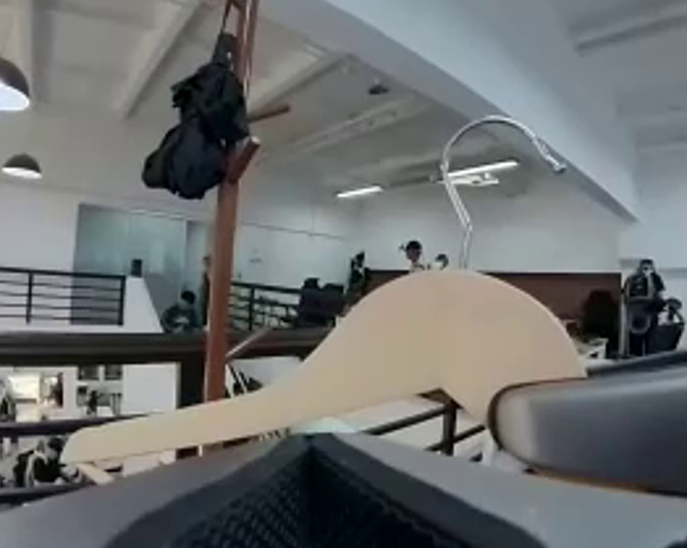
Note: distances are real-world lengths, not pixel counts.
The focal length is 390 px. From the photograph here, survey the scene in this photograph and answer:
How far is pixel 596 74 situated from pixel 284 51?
337.7 cm

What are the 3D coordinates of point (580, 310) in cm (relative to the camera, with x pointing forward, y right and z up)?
(551.1, 351.4, -57.6)

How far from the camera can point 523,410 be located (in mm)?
120

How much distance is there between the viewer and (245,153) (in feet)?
1.809

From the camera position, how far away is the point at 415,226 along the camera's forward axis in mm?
6289

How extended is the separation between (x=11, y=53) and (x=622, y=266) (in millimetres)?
8304

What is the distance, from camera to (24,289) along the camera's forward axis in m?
4.674

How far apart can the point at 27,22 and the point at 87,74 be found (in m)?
1.448

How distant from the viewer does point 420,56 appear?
1.635 metres

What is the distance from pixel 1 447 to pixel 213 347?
20.983 feet

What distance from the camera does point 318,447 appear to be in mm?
104

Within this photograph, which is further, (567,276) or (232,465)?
(567,276)

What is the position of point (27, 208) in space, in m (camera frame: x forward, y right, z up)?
(4.580, -4.495, 0.885)

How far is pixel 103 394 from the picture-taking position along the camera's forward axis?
560.2 cm

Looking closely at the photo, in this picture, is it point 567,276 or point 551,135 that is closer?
point 551,135

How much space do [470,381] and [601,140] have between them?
4.757m

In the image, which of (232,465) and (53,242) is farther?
(53,242)

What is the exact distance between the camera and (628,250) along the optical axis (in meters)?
5.129

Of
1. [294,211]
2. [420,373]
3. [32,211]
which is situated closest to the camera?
[420,373]

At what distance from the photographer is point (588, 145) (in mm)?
3384

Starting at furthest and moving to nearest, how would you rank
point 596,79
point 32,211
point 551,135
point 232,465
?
point 32,211 > point 596,79 > point 551,135 > point 232,465

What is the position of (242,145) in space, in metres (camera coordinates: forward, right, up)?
(0.561, -0.150, 0.193)

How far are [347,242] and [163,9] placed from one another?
14.289 feet
